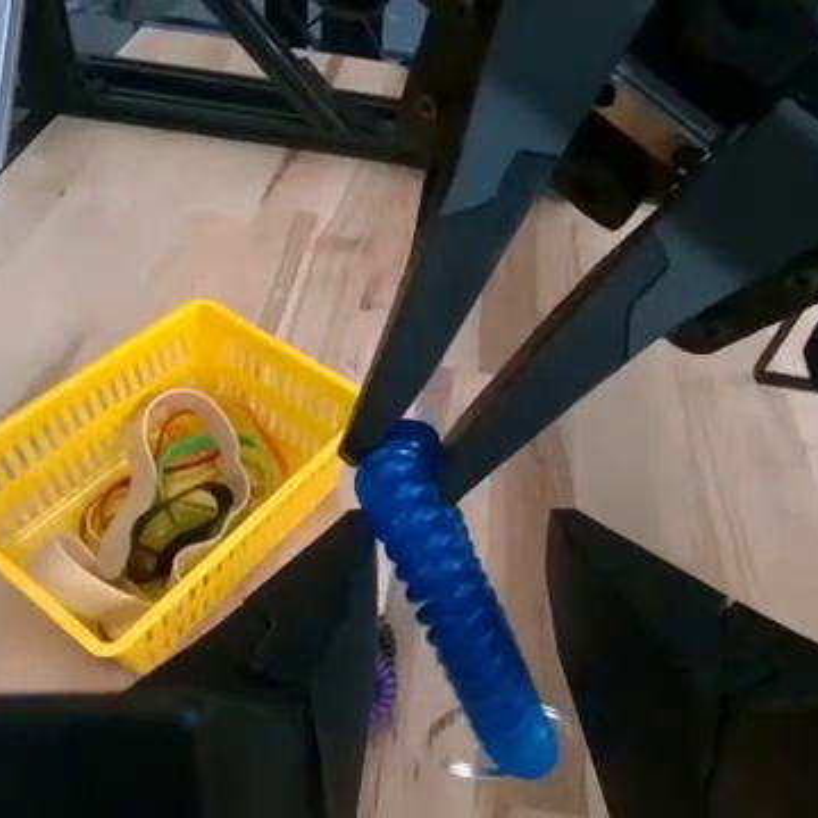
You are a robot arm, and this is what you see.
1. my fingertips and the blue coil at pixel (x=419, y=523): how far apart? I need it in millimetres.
approx 16mm
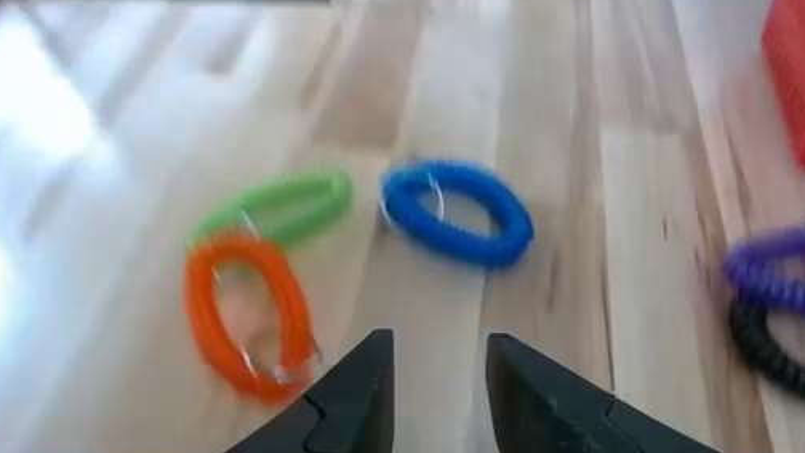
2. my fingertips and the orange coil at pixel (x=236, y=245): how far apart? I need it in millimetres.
approx 101mm
